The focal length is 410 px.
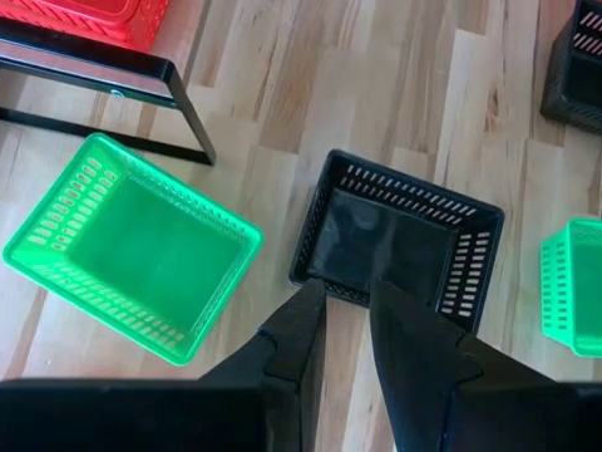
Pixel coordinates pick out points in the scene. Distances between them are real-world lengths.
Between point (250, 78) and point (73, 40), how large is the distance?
0.693 feet

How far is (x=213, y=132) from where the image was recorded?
37.6cm

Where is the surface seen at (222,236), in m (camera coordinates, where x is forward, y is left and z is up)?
(0.360, 0.068, -0.009)

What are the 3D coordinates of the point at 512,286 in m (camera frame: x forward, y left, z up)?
(0.379, -0.202, -0.058)

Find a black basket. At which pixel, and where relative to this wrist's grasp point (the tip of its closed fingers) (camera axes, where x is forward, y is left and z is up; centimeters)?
[396,239], offset (26.6, -7.5, 0.8)

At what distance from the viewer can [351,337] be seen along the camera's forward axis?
35.9 centimetres

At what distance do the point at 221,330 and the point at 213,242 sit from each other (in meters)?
0.076

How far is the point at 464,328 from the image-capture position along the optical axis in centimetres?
32.2

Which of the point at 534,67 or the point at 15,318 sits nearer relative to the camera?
the point at 15,318

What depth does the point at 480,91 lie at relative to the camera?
1.336 feet

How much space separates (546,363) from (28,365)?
0.453m

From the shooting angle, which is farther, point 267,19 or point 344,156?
point 267,19

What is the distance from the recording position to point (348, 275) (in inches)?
14.43

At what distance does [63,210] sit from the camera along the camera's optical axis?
318 millimetres

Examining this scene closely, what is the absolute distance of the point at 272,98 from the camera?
386 mm

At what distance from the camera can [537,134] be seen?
1.329 ft

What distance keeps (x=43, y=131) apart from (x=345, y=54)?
28.5 centimetres

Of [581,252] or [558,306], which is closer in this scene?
[558,306]
